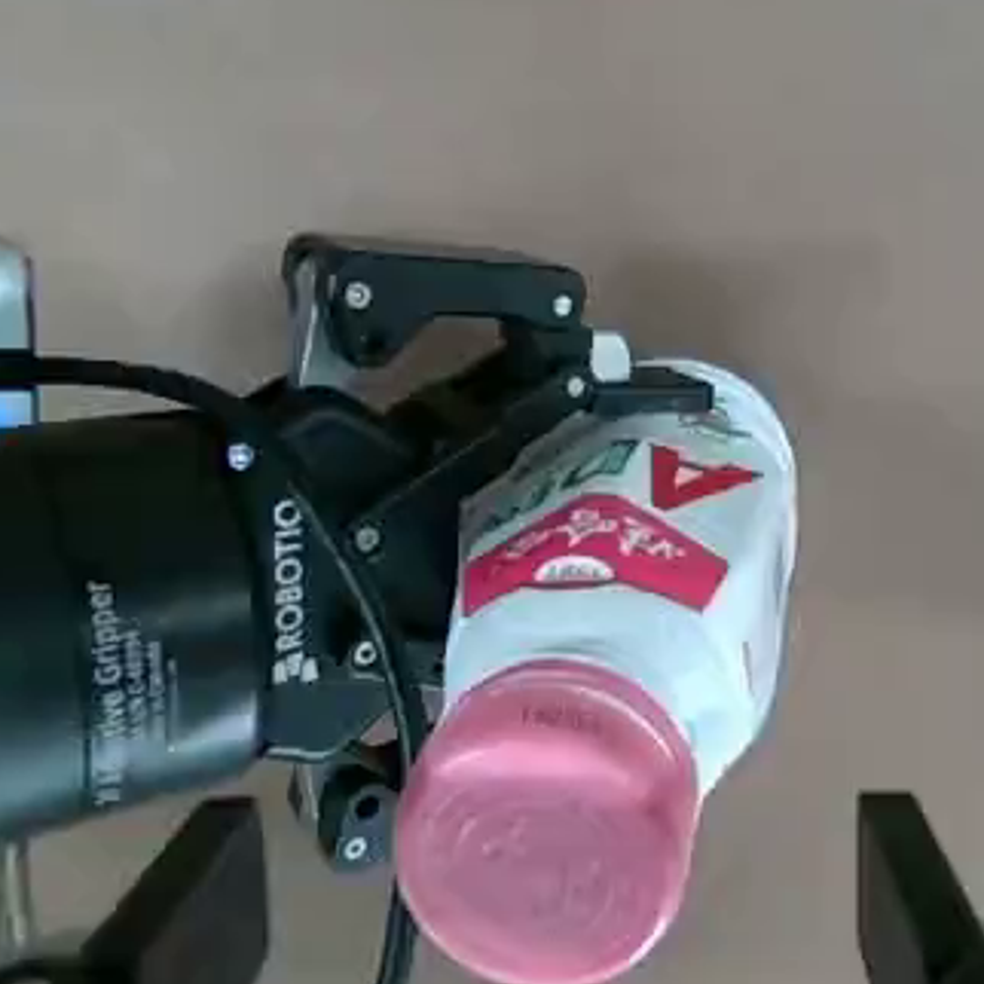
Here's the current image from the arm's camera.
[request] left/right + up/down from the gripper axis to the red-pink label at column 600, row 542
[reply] right by 0.2 cm, up by 2.4 cm
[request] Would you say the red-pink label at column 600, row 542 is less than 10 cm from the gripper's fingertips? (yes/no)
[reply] yes
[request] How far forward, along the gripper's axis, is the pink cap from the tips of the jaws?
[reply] 0.6 cm
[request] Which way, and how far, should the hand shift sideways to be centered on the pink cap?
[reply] left by 0.3 cm
